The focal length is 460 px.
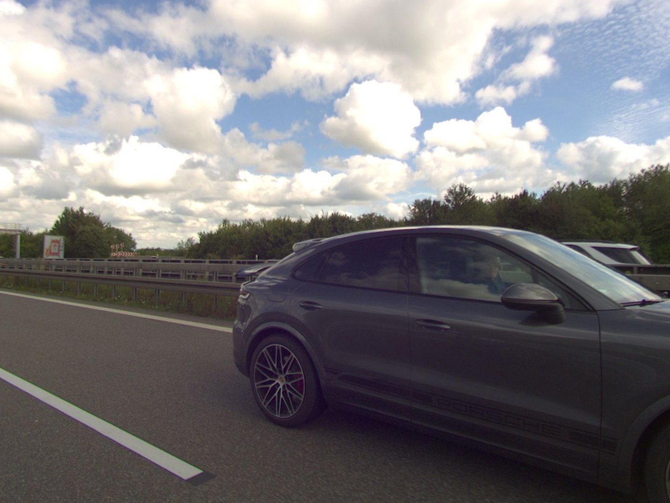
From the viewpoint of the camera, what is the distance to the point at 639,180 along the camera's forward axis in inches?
2777

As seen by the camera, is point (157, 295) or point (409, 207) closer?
point (157, 295)

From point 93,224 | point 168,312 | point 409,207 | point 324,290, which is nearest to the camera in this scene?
point 324,290

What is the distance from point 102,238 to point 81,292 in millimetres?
58838

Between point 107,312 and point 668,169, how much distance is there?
73.0 meters

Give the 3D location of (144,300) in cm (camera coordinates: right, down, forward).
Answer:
(-588, 148, 1389)

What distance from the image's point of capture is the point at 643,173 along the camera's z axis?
7078cm

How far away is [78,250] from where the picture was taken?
7275 cm

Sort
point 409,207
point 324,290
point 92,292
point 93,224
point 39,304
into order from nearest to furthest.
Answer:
point 324,290 → point 39,304 → point 92,292 → point 409,207 → point 93,224

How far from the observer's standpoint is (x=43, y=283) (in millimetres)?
19022

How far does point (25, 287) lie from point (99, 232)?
183 feet

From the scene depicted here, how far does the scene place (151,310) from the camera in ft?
39.3

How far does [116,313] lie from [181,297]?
3.09m

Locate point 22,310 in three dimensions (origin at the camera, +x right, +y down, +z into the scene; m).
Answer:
(-8.39, 1.55, 11.84)

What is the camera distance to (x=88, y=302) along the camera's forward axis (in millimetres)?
14097

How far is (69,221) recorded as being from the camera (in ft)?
235

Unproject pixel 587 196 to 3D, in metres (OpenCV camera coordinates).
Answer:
(36.58, -7.83, 70.42)

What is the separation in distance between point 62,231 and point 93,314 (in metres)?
75.7

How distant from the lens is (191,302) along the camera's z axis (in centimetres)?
1265

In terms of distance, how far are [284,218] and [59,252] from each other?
36562 millimetres

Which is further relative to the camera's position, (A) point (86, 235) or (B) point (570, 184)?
(B) point (570, 184)

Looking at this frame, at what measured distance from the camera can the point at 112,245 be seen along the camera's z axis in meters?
75.9
